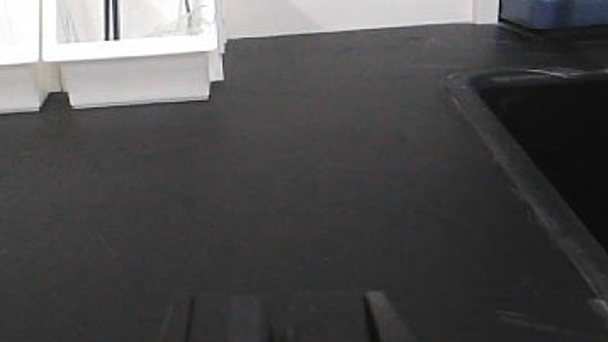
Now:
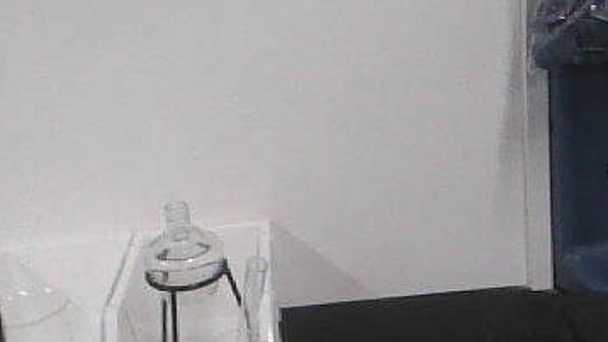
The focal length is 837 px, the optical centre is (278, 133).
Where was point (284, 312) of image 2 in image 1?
[232, 39]
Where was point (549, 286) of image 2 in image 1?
[494, 20]
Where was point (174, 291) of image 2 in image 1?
out of view
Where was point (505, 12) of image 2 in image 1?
out of view
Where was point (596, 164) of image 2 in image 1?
out of view
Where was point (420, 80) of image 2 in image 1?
out of view
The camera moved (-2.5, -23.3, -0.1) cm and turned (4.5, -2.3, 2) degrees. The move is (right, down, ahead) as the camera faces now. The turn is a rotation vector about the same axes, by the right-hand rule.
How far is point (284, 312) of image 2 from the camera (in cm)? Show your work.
Same point in image 1: (232, 39)
Lens distortion: small
Corrected for the turn = (232, 39) rotated by (-4.5, 2.3, -2) degrees = (264, 106)
Shift in y = 106 - 312 = -206 px
Pixels from centre = 106 - 133 = -27 px
Depth = (focal length * move down - pixels from centre * move ahead) / shift = (837 * (-23.3) - (-27) * (-0.1)) / (-206) = (-19502.1 - 2.7) / (-206) = -19504.8 / (-206) = 94.7 cm
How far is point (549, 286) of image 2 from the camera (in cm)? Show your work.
Same point in image 1: (494, 20)
Lens distortion: small
Corrected for the turn = (494, 20) rotated by (-4.5, 2.3, -2) degrees = (525, 77)
Shift in y = 77 - 286 = -209 px
Pixels from centre = 77 - 133 = -56 px
Depth = (focal length * move down - pixels from centre * move ahead) / shift = (837 * (-23.3) - (-56) * (-0.1)) / (-209) = (-19502.1 - 5.6) / (-209) = -19507.7 / (-209) = 93.3 cm
